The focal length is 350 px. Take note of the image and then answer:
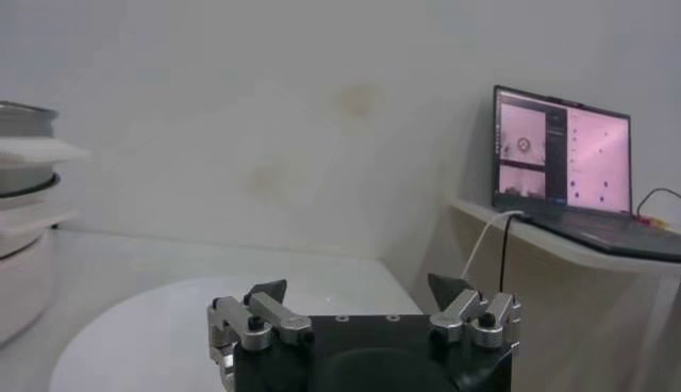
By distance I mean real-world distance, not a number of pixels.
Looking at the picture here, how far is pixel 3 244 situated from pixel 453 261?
2.462 feet

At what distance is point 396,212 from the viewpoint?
0.75 m

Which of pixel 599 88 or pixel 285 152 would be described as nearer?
pixel 285 152

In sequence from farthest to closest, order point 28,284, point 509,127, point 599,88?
1. point 599,88
2. point 509,127
3. point 28,284

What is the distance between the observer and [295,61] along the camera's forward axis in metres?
0.64

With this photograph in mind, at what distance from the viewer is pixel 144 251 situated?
23.26 inches

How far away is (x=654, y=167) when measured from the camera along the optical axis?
877 mm

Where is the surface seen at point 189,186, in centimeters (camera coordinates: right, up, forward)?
(-28.4, 2.9, 64.9)

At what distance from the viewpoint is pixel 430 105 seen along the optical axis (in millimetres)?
717

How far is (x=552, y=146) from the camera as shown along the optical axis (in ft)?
2.40

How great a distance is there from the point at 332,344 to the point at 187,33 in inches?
24.80

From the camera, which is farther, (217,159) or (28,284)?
(217,159)

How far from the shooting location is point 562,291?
0.58 metres

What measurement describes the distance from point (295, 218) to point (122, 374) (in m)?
0.43

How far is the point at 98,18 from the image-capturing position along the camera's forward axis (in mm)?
580

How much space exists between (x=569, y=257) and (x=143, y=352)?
513 mm

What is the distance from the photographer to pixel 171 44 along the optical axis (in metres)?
0.60

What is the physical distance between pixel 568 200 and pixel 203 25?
777mm

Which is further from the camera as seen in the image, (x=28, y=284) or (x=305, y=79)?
(x=305, y=79)

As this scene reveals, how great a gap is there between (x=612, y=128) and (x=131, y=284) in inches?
38.88

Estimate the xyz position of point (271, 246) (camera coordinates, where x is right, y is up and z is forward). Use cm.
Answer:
(-14.4, -8.9, 70.8)

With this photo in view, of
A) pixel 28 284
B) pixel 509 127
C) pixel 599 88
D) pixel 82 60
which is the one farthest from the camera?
pixel 599 88

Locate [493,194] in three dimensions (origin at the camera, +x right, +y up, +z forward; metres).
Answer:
(0.294, 0.016, 0.685)
